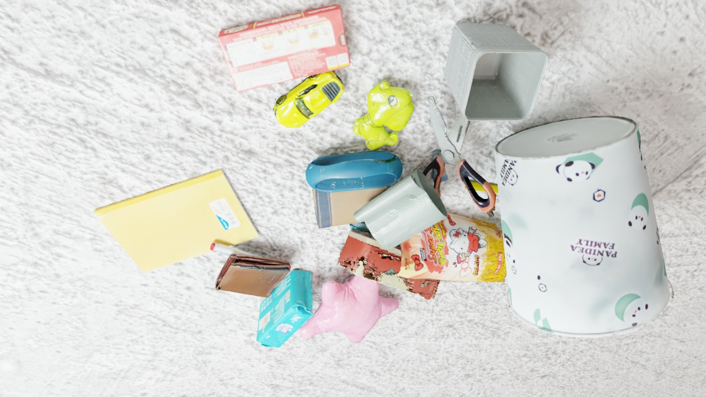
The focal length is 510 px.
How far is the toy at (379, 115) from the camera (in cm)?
71.3
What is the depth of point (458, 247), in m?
0.80
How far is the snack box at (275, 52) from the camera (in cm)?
63.4
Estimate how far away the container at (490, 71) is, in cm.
64.1
